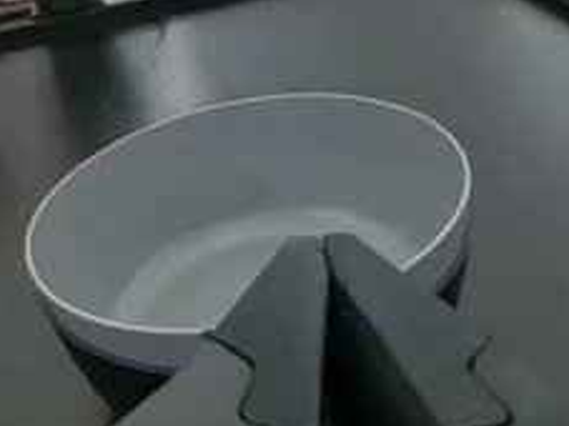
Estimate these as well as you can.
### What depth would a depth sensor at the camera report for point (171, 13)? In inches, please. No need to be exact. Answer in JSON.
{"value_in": 28}

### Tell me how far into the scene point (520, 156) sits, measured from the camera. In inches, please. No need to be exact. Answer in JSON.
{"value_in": 17}

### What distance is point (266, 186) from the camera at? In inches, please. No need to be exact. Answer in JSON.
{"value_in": 15}

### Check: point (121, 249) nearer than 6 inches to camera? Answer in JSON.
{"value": false}

